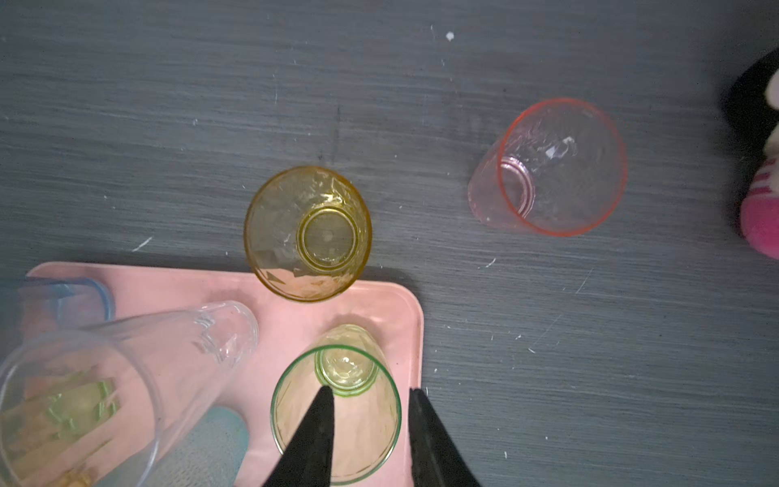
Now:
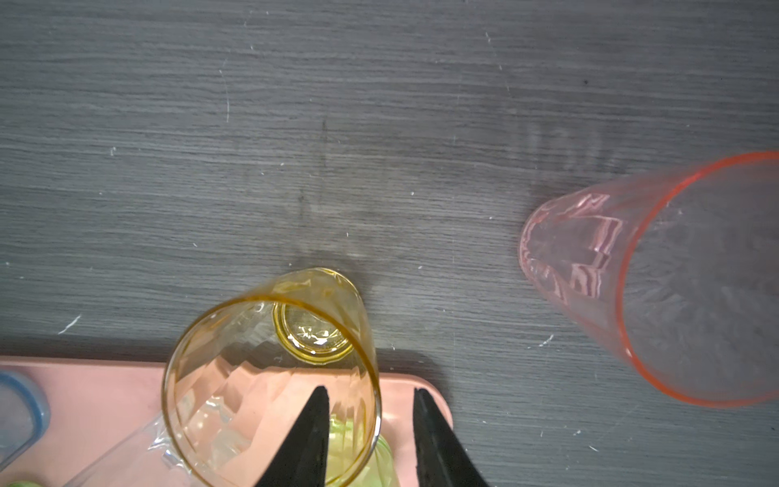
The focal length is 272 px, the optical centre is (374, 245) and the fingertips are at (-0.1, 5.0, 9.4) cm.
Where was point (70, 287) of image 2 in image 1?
[148, 215]
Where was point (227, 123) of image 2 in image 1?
[274, 106]
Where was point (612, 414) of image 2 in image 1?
[543, 322]
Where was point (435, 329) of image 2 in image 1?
[411, 252]
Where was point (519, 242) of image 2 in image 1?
[467, 191]
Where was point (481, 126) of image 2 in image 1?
[440, 114]
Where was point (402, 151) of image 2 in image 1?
[389, 128]
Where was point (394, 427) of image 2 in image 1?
[381, 328]
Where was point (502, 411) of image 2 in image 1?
[461, 318]
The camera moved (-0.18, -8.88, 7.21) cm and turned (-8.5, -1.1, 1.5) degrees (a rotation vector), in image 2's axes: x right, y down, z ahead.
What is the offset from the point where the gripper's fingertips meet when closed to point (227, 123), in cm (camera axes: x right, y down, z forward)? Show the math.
Match in image 1: (274, 106)
Lens distortion: small, but non-square pixels can throw off triangulation
Estimated depth ~ 17.5 cm
Right of the camera ~ -9.4 cm
Down from the camera ~ -7.4 cm
From the fingertips = (right, down, depth) - fingertips = (-9.4, -7.4, 17.5) - (-0.1, 5.0, 9.4) = (-9.3, -12.4, 8.1) cm
Between the fingers? no
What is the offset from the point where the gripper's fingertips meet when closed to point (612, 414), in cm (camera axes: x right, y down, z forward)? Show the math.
Match in image 1: (543, 322)
Lens distortion: small
Without the rotation = (543, 322) rotated by (8.5, 1.1, -1.5) degrees = (547, 276)
Shift in y = 276 - 414 = -138 px
Pixels from centre = 276 - 245 = 31 px
Depth = (focal length * move down - pixels from centre * move ahead) / shift = (272 * (-8.88) - 31 * 7.21) / (-138) = (-2415.36 - 223.51) / (-138) = -2638.87 / (-138) = 19.1 cm
Right of the camera ~ 16.8 cm
Down from the camera ~ 11.1 cm
From the fingertips = (right, down, depth) - fingertips = (16.8, 11.1, 19.1) - (-0.1, 5.0, 9.4) = (16.9, 6.1, 9.7) cm
Between the fingers? no
